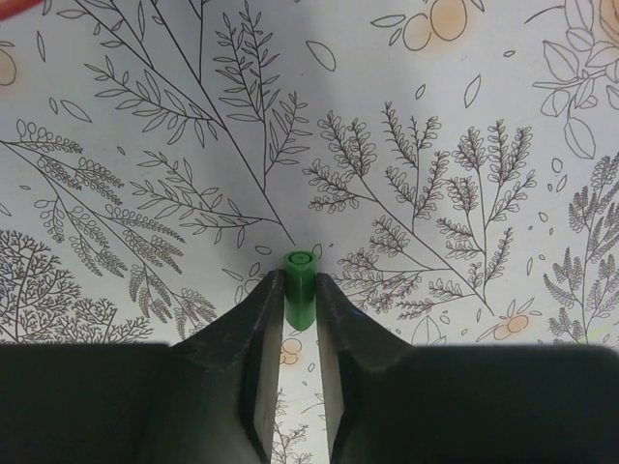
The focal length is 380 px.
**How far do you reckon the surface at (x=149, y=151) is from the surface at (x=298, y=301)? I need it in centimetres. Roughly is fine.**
8 centimetres

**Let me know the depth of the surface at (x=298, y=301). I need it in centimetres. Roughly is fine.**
15 centimetres

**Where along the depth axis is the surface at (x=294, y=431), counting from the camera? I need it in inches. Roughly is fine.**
8 inches

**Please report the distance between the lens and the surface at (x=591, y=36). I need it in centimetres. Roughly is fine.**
12 centimetres

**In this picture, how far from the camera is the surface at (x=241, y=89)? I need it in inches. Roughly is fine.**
5 inches

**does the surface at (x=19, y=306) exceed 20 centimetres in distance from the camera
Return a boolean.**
false

